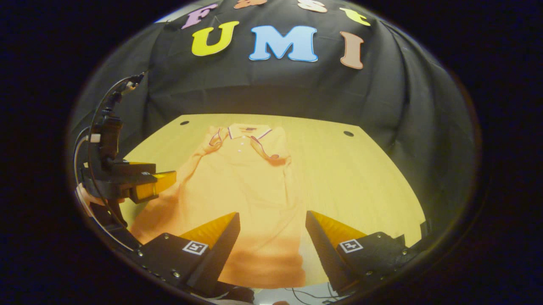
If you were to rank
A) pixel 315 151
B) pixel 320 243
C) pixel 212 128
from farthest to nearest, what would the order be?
pixel 212 128, pixel 315 151, pixel 320 243

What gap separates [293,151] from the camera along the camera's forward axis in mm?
416

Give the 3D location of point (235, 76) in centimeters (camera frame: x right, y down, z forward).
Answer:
(-19.0, -46.7, 57.2)

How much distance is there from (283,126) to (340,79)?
0.435 metres

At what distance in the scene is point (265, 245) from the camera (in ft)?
0.601

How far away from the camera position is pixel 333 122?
67.1cm

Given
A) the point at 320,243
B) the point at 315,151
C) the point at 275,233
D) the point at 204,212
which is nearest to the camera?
the point at 320,243

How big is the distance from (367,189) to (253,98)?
66.3 cm

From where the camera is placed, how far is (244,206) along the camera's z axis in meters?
0.251

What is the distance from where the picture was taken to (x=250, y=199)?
10.47 inches

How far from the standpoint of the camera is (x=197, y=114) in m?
0.703

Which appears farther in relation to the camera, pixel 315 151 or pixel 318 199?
pixel 315 151

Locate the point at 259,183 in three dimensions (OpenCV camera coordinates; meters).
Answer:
(-0.029, 0.071, 0.305)

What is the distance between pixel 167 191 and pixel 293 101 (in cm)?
67.0

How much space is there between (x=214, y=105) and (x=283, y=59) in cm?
46.9

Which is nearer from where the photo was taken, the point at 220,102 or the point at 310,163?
the point at 310,163

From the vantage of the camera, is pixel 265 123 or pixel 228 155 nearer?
pixel 228 155

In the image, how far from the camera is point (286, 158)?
1.179ft

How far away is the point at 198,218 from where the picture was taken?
0.210m

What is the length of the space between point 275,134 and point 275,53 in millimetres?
489

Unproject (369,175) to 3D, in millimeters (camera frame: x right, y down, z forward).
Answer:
(296, 66, 331)

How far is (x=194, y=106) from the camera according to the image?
2.203ft

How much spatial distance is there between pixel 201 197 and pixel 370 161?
20.65 inches
